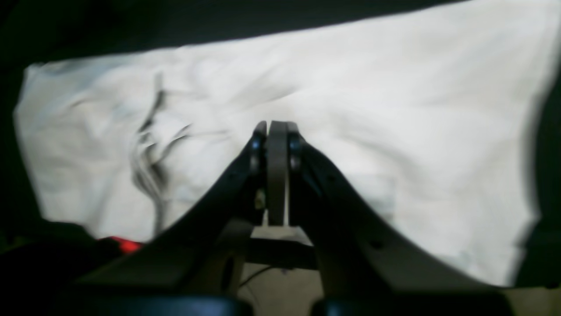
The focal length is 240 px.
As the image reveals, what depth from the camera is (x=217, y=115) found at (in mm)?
217

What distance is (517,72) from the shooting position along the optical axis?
157 mm

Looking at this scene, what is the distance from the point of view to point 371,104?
0.181m

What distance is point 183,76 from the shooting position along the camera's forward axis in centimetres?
22.5

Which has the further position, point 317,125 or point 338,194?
point 317,125

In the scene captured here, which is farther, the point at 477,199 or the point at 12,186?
the point at 12,186

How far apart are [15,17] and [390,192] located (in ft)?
1.449

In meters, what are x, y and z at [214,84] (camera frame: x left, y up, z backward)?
(0.060, 0.066, -0.215)

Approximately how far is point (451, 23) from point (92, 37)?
32.4 centimetres

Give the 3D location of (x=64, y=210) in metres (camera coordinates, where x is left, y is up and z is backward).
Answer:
(0.270, -0.065, -0.295)

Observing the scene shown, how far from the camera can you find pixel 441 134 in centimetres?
17.1

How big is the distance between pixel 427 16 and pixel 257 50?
12.7 cm

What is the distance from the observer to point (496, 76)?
16.1 centimetres

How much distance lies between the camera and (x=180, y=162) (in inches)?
9.46

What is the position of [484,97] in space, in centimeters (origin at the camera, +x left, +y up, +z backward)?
(-14.0, 4.2, -16.4)

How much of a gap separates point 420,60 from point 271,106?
0.114 m

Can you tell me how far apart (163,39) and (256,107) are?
0.117 m

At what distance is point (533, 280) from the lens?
179 mm

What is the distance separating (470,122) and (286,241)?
6.68 inches

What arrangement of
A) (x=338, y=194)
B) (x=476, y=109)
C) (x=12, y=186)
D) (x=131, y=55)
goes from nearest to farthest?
(x=338, y=194) < (x=476, y=109) < (x=131, y=55) < (x=12, y=186)

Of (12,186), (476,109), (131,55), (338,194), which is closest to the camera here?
(338,194)

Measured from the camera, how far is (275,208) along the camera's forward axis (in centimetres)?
9.4
